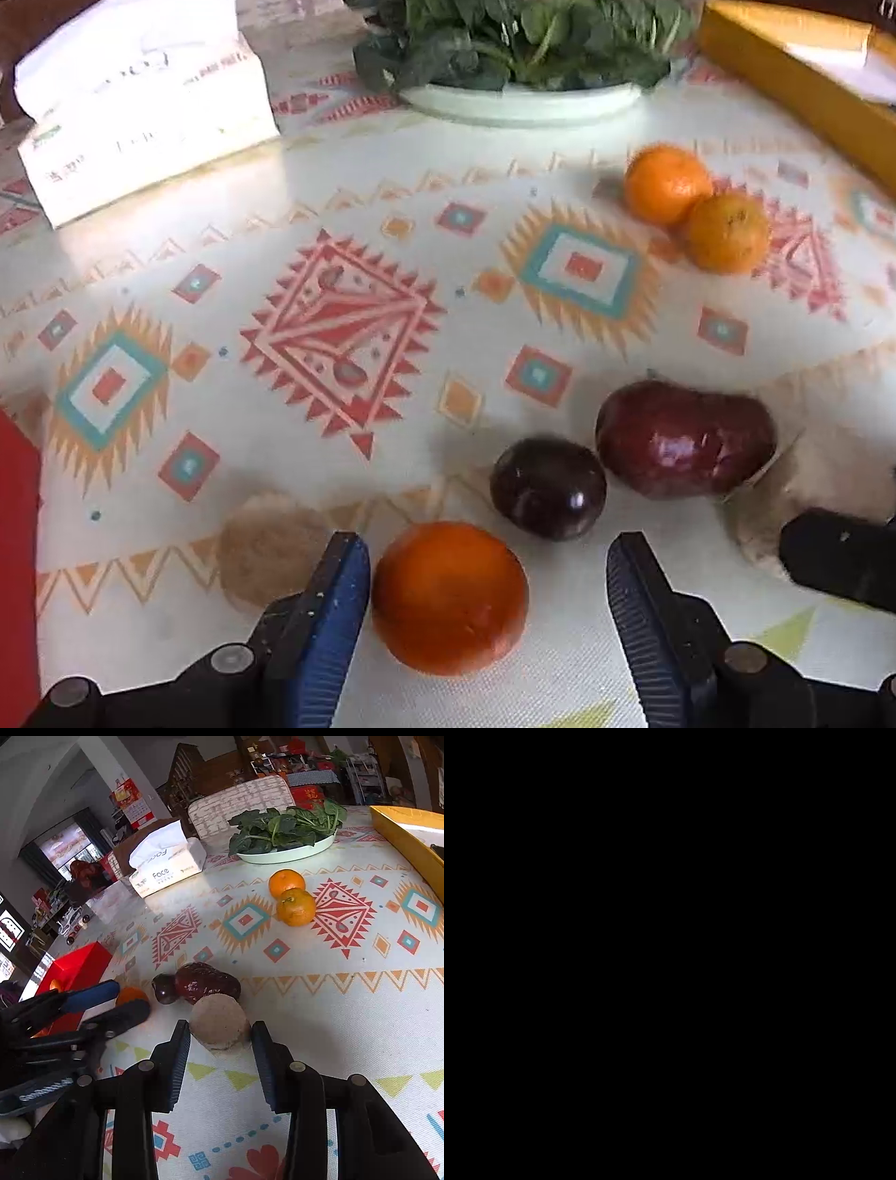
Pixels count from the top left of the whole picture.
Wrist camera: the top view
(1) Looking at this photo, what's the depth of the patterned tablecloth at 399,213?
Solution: 0.241 m
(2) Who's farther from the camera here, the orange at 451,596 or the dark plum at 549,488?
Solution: the dark plum
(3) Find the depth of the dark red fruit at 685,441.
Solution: 0.130 m
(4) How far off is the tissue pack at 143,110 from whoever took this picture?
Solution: 0.246 m
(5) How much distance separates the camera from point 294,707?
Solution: 0.067 m
